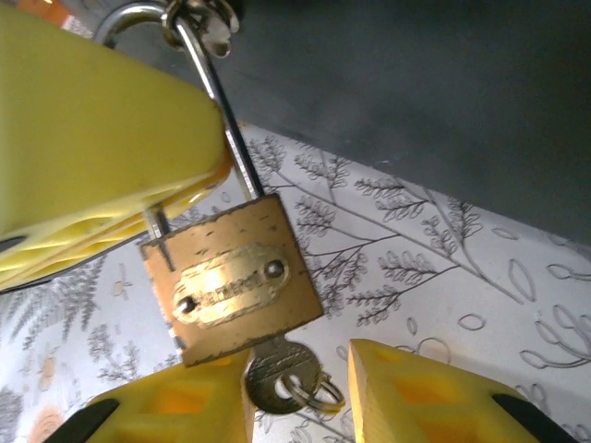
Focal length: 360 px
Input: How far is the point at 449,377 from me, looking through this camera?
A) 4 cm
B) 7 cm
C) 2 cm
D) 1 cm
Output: B) 7 cm
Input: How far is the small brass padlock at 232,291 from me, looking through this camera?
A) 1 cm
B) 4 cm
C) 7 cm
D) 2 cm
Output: C) 7 cm
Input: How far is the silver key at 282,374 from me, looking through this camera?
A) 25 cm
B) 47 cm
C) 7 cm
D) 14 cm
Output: C) 7 cm
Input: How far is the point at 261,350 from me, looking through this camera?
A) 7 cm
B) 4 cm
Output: A) 7 cm
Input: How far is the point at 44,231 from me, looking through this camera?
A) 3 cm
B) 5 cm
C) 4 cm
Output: B) 5 cm
